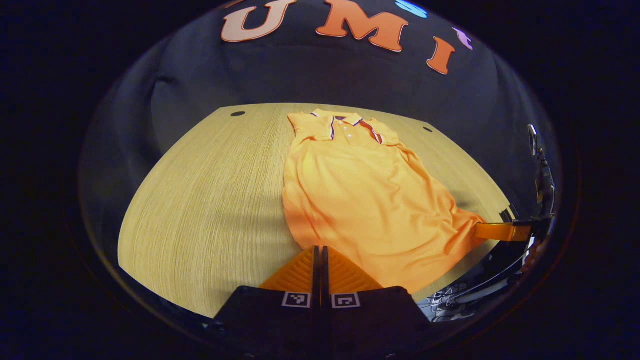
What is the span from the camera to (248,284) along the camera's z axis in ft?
0.438

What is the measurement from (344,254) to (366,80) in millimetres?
730

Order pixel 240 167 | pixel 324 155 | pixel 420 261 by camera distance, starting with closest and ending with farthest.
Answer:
pixel 420 261 < pixel 240 167 < pixel 324 155

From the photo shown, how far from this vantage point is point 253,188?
24.2 centimetres

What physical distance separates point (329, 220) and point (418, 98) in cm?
82.5

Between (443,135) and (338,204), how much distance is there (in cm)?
79.3

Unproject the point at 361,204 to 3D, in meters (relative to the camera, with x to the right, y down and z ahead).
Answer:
(0.065, 0.039, 0.239)

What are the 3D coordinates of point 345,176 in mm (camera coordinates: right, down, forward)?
(47, -12, 283)

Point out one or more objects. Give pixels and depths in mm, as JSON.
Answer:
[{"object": "table", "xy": [210, 200], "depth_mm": 212}, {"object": "shirt", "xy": [365, 195], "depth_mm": 255}]

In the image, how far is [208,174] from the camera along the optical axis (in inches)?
9.97

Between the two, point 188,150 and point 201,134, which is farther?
point 201,134

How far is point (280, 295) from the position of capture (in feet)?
0.214

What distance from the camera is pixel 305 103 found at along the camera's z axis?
2.038 ft

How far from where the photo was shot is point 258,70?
46.7 centimetres

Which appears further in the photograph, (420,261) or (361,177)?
(361,177)

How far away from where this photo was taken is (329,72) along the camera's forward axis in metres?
0.512

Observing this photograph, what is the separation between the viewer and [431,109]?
640 mm

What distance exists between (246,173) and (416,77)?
0.836m
